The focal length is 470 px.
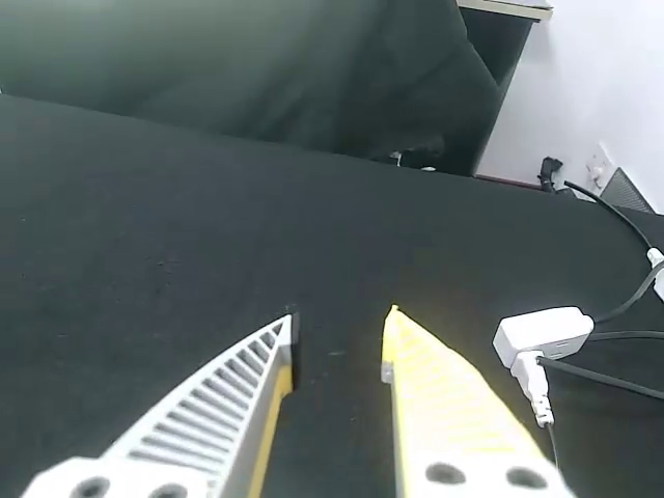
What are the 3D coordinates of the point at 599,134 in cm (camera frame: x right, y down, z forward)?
(72.5, -28.2, 123.5)

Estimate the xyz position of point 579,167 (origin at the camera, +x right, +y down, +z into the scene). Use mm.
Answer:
(714, -208, 1310)

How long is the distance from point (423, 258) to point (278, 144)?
0.193 meters

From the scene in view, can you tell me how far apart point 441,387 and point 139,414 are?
0.188 meters

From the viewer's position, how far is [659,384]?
29.0cm

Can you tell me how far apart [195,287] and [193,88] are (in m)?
0.250

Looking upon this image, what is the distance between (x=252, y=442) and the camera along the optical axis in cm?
9.0

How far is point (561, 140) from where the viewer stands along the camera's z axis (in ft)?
4.374

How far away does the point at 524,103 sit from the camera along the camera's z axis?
4.331 feet

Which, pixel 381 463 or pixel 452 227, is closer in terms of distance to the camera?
pixel 381 463

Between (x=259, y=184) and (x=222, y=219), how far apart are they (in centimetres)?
5.8

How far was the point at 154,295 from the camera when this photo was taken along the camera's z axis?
11.55 inches

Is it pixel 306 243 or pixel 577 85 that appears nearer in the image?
pixel 306 243

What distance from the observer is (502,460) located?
0.076 metres

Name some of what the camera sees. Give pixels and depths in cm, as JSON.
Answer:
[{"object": "seated plug", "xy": [532, 376], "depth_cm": 26.0}]

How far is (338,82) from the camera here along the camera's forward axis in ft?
1.496

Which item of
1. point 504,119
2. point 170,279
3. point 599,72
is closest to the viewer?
point 170,279

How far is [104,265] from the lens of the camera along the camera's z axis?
30.7 centimetres
